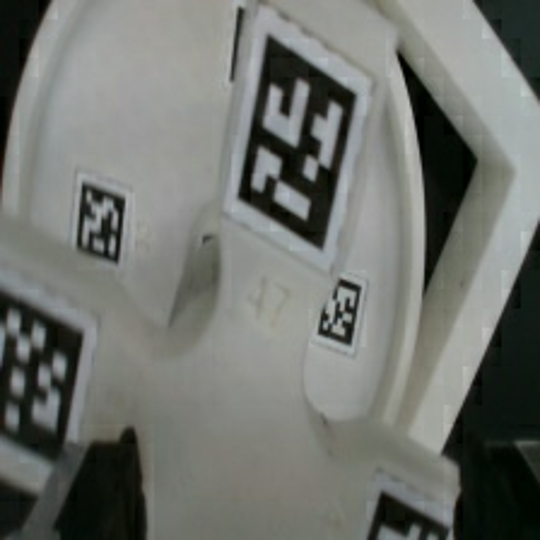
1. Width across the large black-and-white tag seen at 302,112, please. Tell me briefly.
The true width of the large black-and-white tag seen at 302,112 is 2.5 cm.
